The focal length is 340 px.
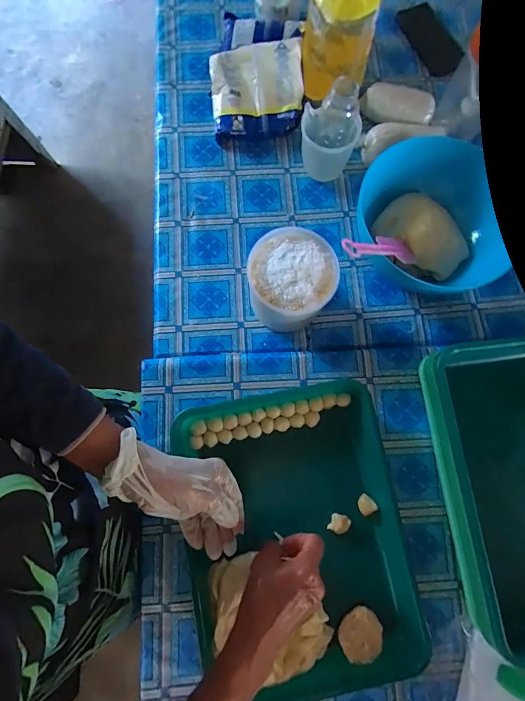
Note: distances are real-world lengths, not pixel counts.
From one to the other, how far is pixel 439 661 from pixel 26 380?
1.912ft

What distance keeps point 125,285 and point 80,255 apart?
0.186 metres

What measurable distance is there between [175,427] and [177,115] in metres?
0.561

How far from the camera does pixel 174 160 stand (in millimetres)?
627

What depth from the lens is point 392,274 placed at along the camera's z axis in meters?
0.570

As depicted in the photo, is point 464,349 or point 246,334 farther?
point 246,334

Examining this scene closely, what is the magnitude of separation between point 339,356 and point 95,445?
0.348 m

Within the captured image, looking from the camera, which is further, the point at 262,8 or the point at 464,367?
the point at 262,8

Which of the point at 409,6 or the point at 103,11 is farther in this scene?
the point at 103,11

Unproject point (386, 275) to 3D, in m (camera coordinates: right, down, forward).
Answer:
(0.210, -0.125, 0.574)

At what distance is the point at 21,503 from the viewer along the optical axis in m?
0.207

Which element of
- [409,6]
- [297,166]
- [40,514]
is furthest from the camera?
[409,6]

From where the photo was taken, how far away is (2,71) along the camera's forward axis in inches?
55.45

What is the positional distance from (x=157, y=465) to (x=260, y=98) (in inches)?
23.79

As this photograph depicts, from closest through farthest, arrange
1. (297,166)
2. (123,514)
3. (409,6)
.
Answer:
1. (123,514)
2. (297,166)
3. (409,6)

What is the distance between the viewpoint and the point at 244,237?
0.596 metres

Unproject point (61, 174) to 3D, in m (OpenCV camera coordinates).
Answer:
(-0.785, -0.686, 1.373)

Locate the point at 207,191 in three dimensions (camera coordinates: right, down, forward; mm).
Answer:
(-97, -279, 612)

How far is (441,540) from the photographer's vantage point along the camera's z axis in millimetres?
454

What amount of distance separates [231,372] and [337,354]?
0.164 meters

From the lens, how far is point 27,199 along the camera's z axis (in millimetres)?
1328

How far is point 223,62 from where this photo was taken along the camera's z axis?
1.937ft

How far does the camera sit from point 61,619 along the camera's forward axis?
27.9cm
